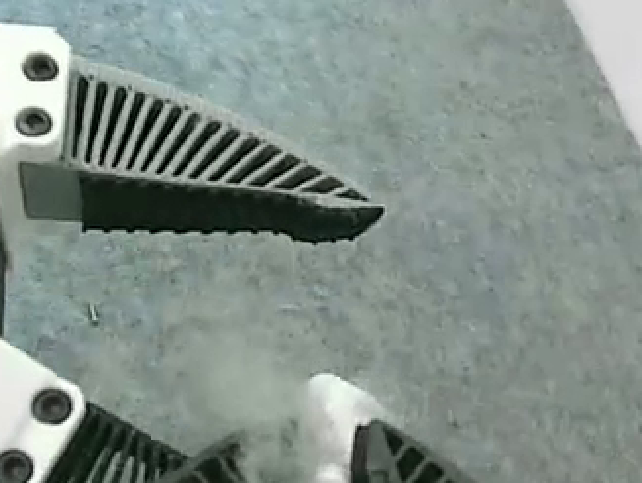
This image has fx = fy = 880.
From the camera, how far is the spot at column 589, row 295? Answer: The spot at column 589, row 295 sits about 52.0 cm away.
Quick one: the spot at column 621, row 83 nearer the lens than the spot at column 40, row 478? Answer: nope
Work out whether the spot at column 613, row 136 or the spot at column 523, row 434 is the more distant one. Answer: The spot at column 613, row 136, I'd say.
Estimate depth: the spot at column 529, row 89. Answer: About 59.1 cm from the camera.
